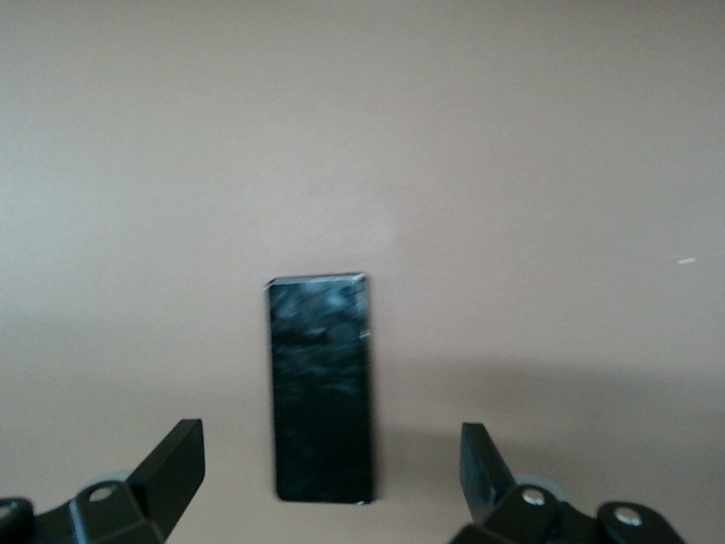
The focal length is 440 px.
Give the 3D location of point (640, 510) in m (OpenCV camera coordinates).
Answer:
(0.061, 0.053, 0.097)

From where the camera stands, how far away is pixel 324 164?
0.33 meters

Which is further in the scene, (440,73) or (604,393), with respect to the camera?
(440,73)

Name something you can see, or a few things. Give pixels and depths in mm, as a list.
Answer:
- long black phone [323, 387]: 310 mm

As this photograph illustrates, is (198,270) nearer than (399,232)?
No

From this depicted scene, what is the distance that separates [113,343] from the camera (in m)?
0.34

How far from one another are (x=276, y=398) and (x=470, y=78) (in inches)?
10.56

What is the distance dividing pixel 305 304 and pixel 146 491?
0.678 ft

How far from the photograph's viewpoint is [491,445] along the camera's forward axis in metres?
0.13

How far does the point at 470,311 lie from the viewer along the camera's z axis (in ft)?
1.00

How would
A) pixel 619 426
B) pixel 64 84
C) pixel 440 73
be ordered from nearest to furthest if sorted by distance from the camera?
pixel 619 426, pixel 440 73, pixel 64 84

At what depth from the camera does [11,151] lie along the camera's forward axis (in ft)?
1.21

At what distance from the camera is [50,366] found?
1.158ft

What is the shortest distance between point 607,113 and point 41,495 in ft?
1.69

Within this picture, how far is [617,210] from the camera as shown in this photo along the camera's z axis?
0.957 feet

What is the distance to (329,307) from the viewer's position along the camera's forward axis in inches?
12.31

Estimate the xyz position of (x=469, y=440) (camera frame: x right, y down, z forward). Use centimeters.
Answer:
(3.2, 5.2, 13.6)

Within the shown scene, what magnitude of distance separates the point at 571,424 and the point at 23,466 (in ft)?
1.39
